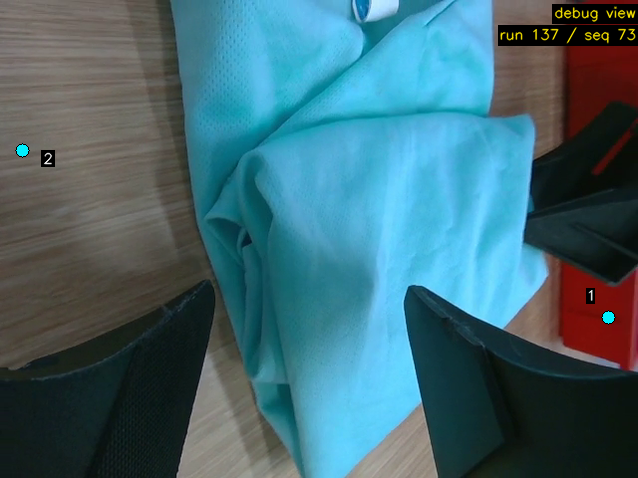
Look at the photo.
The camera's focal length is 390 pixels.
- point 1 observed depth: 0.450 meters
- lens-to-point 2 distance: 0.107 meters
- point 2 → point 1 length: 0.552 meters
